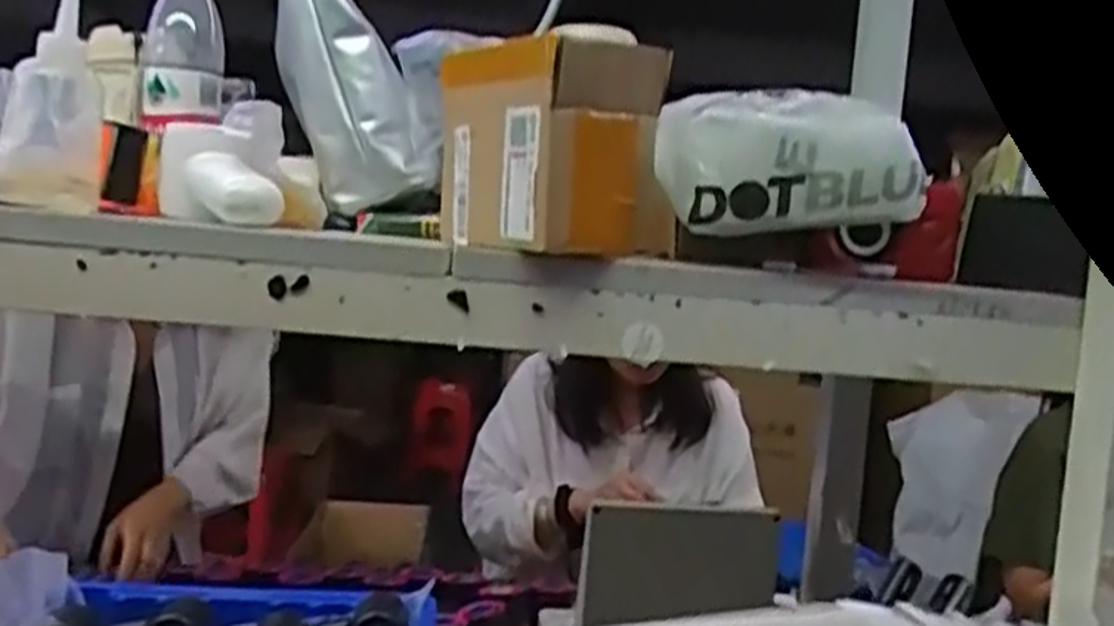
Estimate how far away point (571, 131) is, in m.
0.570
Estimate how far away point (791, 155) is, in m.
0.563
